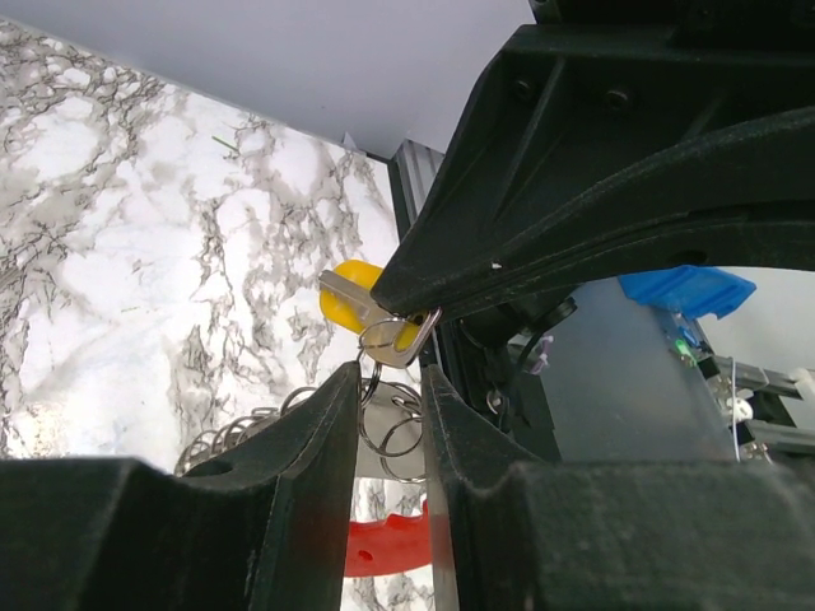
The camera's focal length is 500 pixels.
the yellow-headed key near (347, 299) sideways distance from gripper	1.4 cm left
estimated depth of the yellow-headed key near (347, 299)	15.8 cm
